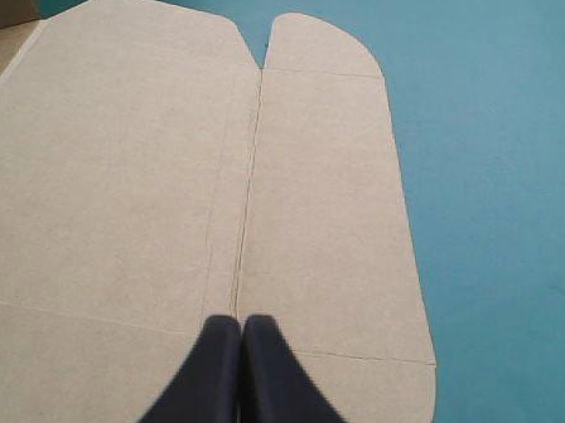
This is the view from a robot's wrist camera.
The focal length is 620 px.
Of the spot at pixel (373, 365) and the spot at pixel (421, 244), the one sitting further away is the spot at pixel (421, 244).
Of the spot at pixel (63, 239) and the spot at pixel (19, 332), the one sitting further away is the spot at pixel (63, 239).
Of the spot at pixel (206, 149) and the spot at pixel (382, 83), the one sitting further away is the spot at pixel (382, 83).
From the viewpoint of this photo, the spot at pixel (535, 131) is 18.6 inches away.
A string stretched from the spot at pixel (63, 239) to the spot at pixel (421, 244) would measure 8.2 inches.
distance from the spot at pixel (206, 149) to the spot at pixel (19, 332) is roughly 7.1 inches
